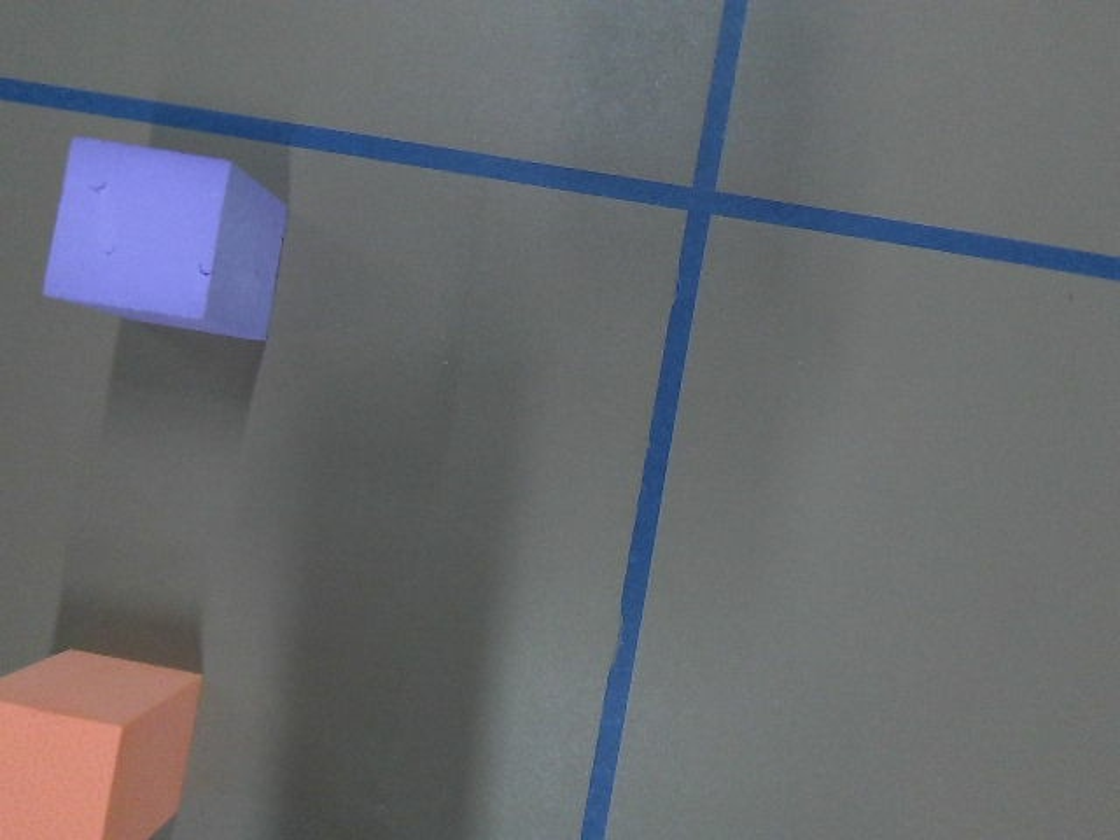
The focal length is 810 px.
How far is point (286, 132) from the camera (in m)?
0.358
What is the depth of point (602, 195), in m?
0.357
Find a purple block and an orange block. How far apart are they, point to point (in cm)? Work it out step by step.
Purple block: at (168, 237), depth ≈ 29.5 cm
Orange block: at (95, 727), depth ≈ 28.7 cm
Difference in the image plane ≈ 17.8 cm
Depth difference = 29.5 - 28.7 = 0.8 cm
Distance = √(difference in the image plane² + depth difference²) = √(17.8² + 0.8²) = 17.8 cm
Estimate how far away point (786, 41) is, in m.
0.358
